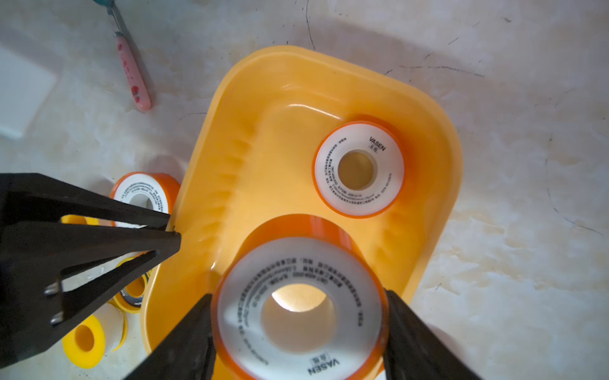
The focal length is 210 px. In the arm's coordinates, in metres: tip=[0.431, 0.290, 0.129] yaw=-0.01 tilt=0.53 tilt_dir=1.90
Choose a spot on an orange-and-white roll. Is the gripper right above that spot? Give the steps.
Orange-and-white roll: pixel (261, 292)
Where the gripper would land: (299, 305)
Error right in the image ≈ -0.008 m
Error up in the image ≈ 0.015 m
Image right, in the arm's axes = (cos(yaw), sin(yaw)) = (cos(-0.01), sin(-0.01)) = (1.000, -0.010)
Image up, in the arm's axes = (-sin(yaw), cos(yaw)) = (0.010, 1.000)
Move = error right × image right + error up × image up = -0.008 × (1.000, -0.010) + 0.015 × (0.010, 1.000) = (-0.008, 0.015) m
Goal = tip + move = (0.431, 0.290) + (-0.008, 0.015) = (0.423, 0.305) m
Length of the move = √((-0.008)² + 0.015²) = 0.017 m
Lined up (within 0.02 m)? 0.017 < 0.02, so yes
